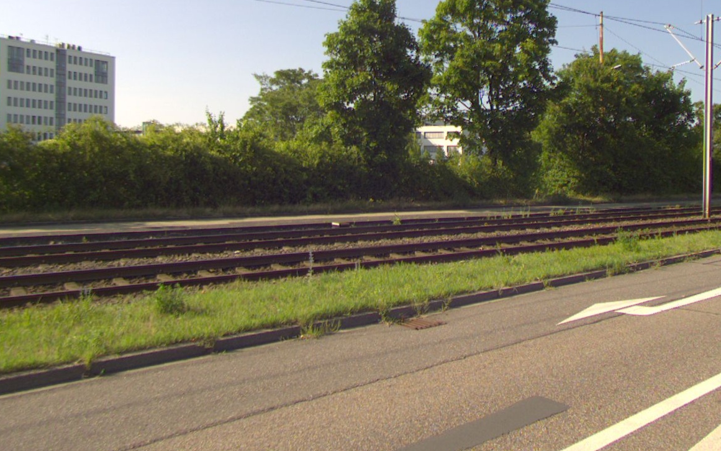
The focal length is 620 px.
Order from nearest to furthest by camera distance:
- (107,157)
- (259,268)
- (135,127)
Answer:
1. (259,268)
2. (107,157)
3. (135,127)

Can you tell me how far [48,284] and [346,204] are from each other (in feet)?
52.8

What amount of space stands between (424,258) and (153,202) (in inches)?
507

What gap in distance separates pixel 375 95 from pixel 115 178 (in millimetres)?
11601

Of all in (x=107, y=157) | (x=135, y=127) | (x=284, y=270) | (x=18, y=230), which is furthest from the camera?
(x=135, y=127)

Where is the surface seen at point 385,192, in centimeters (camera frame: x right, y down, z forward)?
(112, -141, 2744)

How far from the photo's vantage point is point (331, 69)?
27138 millimetres

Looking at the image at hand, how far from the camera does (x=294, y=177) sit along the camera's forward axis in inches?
958

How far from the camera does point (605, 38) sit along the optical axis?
124 ft

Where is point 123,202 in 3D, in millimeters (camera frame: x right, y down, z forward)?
(-7906, -762, 20660)

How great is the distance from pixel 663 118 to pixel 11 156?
37113 millimetres

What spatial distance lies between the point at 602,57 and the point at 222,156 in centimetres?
2733

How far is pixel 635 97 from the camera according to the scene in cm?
3464

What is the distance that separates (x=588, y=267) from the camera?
9.54 metres

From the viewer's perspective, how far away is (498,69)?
102 ft

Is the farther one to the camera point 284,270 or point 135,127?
point 135,127

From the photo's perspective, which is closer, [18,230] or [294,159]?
[18,230]

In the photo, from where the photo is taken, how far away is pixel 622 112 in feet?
112

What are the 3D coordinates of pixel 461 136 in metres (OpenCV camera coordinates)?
(5.60, -4.73, 33.75)

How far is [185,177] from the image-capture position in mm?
21897

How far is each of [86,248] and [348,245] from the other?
17.5ft

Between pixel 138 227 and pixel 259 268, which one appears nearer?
pixel 259 268

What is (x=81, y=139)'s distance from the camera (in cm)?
1914
